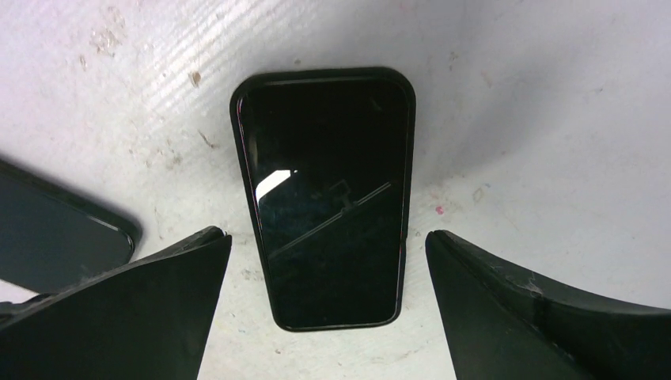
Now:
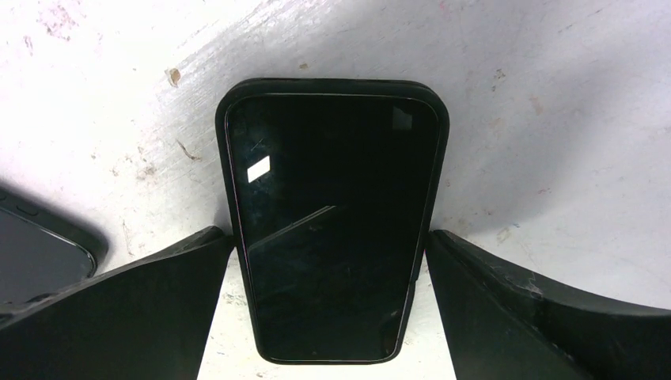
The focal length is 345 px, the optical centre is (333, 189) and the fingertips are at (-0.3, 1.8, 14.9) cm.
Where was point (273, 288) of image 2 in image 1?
[284, 256]
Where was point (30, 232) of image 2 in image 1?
[81, 219]
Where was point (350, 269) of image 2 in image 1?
[349, 232]
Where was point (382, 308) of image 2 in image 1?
[380, 270]
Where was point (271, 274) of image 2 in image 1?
[281, 242]
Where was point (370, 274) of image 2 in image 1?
[366, 236]
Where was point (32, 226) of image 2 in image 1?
[82, 214]
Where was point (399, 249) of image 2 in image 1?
[389, 212]
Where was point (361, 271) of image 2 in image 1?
[358, 234]
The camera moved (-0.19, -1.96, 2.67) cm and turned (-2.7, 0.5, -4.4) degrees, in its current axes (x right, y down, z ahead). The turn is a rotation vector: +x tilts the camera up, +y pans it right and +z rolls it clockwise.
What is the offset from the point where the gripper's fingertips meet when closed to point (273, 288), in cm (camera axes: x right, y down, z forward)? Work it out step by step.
In image 1: (284, 256)
Lens distortion: small
Without the rotation = (284, 256) rotated by (2.7, -0.5, 4.4) degrees = (277, 235)
Shift in y = 235 − 288 = -53 px
Pixels from centre = 235 − 189 = 46 px
Depth = (focal length × move down − pixels from centre × move ahead) / shift = (345 × (-1.96) − 46 × 2.67) / (-53) = (-676.2 − 122.82) / (-53) = -799.02 / (-53) = 15.1 cm
Right of the camera = (x − centre x) × depth / focal length = (273 − 333) × 15.1 / 345 = -2.6 cm
Down from the camera = (y − centre y) × depth / focal length = (288 − 189) × 15.1 / 345 = 4.3 cm
From the fingertips = (right, down, depth) − fingertips = (-2.6, 4.3, 15.1) − (-0.3, 1.8, 14.9) = (-2.3, 2.5, 0.2) cm
Between the fingers? maybe
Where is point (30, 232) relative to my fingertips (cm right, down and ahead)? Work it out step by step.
In image 1: (81, 219)
Lens distortion: small
Without the rotation = (81, 219) rotated by (2.7, -0.5, 4.4) degrees = (76, 183)
Shift in y = 183 − 232 = -49 px
Pixels from centre = 183 − 189 = -6 px
Depth = (focal length × move down − pixels from centre × move ahead) / shift = (345 × (-1.96) − (-6) × 2.67) / (-49) = (-676.2 − (-16.02)) / (-49) = -660.18 / (-49) = 13.5 cm
Right of the camera = (x − centre x) × depth / focal length = (30 − 333) × 13.5 / 345 = -11.9 cm
Down from the camera = (y − centre y) × depth / focal length = (232 − 189) × 13.5 / 345 = 1.7 cm
From the fingertips = (right, down, depth) − fingertips = (-11.9, 1.7, 13.5) − (-0.3, 1.8, 14.9) = (-11.6, -0.1, -1.4) cm
Between the fingers? no
